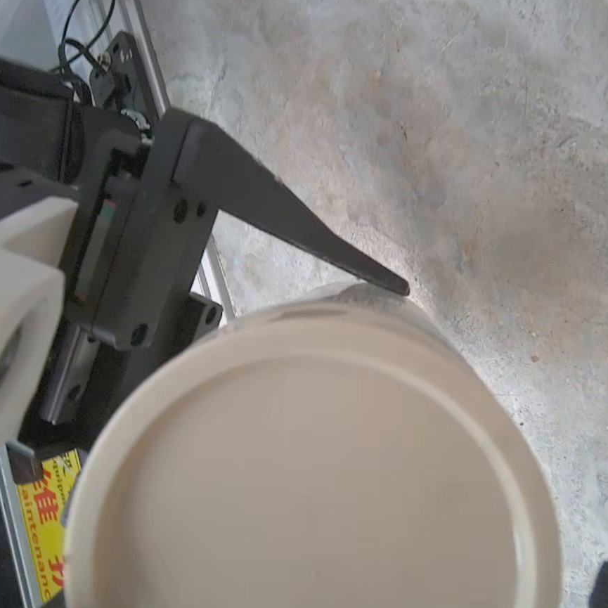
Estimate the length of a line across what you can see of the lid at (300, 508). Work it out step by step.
True size ~ 7.3 cm
Edges: (71, 508), (552, 508)
Size in pixels = 552 - 71 = 481 px
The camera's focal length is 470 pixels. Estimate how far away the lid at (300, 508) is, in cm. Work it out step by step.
Depth = focal length * true size / size in pixels = 470 * 7.3 / 481 = 7.1 cm
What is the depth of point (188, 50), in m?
0.399
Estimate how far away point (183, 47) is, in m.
0.402
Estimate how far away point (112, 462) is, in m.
0.071
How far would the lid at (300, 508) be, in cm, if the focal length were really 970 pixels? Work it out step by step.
Depth = focal length * true size / size in pixels = 970 * 7.3 / 481 = 14.7 cm
